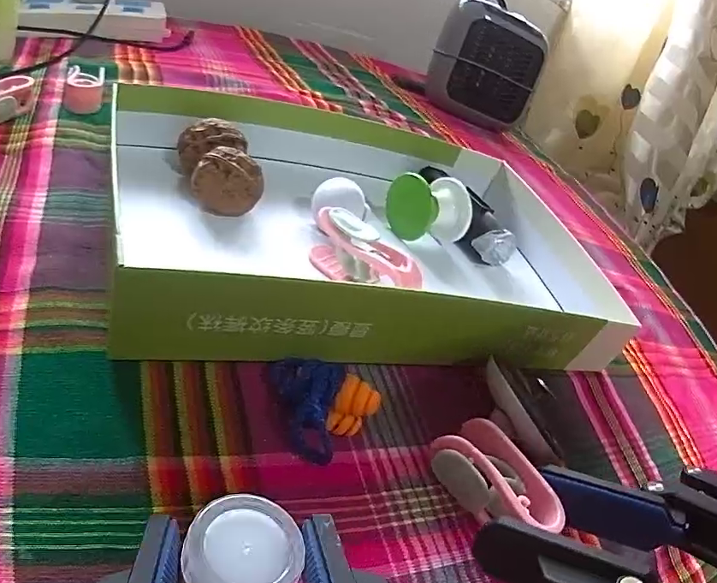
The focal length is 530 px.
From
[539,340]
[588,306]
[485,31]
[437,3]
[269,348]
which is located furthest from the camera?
[437,3]

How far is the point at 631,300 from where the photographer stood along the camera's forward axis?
1.203ft

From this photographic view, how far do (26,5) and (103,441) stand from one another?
0.426 metres

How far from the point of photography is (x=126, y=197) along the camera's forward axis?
0.682ft

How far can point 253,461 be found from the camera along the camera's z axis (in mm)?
141

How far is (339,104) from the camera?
40.9 cm

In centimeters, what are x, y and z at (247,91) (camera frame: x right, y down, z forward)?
(-7.1, -14.5, 35.3)

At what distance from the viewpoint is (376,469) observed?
15.6cm

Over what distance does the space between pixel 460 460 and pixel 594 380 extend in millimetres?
135

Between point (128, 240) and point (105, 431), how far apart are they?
0.278ft

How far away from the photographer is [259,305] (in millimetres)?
148

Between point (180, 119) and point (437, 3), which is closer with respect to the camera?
point (180, 119)

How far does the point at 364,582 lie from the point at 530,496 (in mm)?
87

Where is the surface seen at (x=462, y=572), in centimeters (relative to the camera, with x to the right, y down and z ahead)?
(3.5, 8.1, 14.1)

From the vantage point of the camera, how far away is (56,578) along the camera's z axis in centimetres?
9.3

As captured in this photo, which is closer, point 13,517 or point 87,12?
point 13,517

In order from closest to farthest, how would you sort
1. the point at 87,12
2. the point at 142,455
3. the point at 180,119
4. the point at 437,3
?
the point at 142,455 → the point at 180,119 → the point at 87,12 → the point at 437,3

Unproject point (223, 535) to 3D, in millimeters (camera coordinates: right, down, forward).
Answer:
(-28, 52, 102)

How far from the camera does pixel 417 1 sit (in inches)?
26.37

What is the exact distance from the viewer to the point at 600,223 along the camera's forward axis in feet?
1.584

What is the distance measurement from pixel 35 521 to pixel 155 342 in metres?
0.062

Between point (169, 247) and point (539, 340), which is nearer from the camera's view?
point (169, 247)

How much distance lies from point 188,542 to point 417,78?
61.7 centimetres
